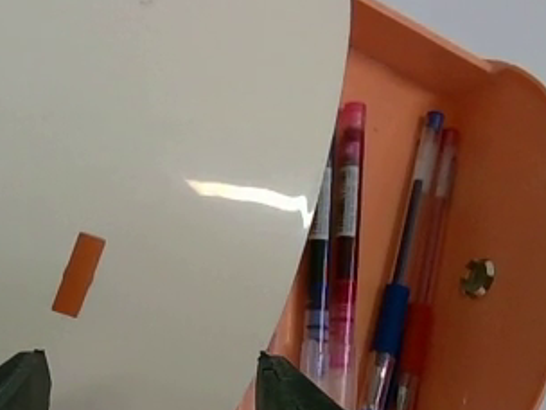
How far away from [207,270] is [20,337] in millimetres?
52

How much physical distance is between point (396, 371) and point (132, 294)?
0.146 meters

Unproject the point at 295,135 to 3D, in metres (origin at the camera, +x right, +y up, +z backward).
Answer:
(0.006, 0.019, -0.201)

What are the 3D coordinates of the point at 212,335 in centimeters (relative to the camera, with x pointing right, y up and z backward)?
(-1.6, -3.5, -18.9)

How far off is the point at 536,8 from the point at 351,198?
44.6 centimetres

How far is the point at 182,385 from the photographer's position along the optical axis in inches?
7.50

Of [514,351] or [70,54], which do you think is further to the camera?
[514,351]

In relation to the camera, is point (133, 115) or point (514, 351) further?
point (514, 351)

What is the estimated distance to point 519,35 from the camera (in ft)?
2.105

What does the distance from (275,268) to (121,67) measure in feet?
0.220

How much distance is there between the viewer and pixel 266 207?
0.635 feet

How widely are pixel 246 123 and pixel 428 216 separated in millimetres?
142

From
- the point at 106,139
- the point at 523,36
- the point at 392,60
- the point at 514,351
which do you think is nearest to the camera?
the point at 106,139

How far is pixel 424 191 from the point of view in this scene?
318 millimetres

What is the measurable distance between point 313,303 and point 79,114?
0.132 m

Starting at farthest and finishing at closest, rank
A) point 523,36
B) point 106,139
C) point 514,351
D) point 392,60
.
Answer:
point 523,36 > point 392,60 > point 514,351 > point 106,139

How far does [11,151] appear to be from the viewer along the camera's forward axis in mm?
169

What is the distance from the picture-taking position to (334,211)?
0.951ft

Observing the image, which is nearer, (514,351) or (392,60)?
(514,351)

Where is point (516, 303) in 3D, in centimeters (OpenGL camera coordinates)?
(8.8, -3.6, -26.8)

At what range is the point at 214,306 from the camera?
18.8cm

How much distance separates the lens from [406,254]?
0.999 feet

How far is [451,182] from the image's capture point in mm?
325
